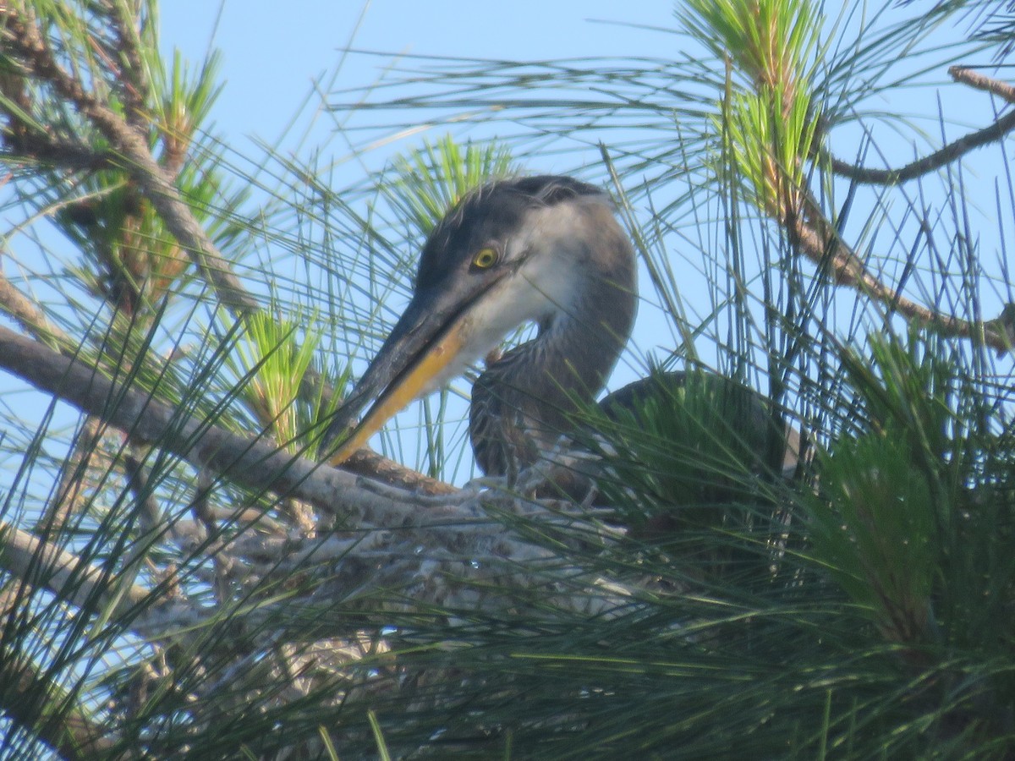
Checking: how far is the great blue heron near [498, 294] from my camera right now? Around 1.29 m.
